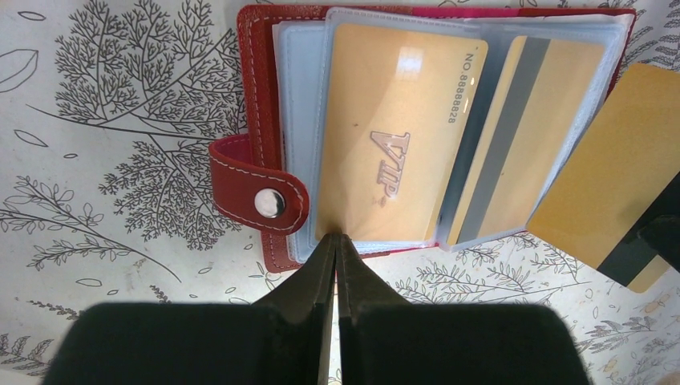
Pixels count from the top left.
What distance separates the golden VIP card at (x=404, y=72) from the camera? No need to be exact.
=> Approximately 116 millimetres.
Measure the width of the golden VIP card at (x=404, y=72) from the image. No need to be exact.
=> Something like 52 millimetres.
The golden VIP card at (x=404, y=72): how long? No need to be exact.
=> Maybe 84 millimetres.
